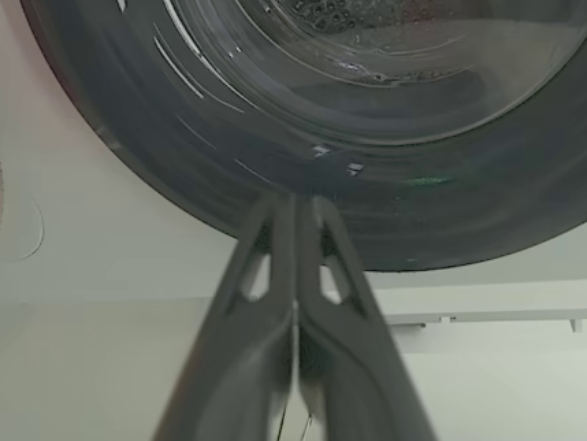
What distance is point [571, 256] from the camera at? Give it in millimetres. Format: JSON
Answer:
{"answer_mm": 515}
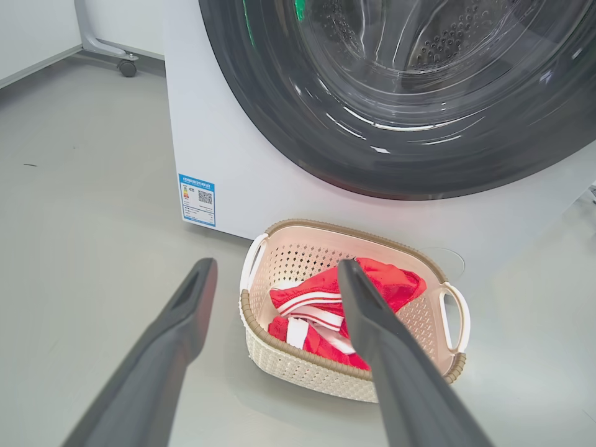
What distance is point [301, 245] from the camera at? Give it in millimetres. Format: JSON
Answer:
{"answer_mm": 492}
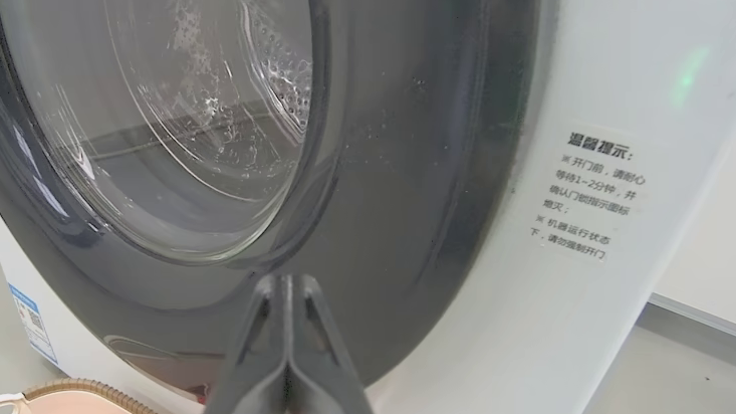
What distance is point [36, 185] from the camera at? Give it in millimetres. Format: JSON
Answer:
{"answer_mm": 345}
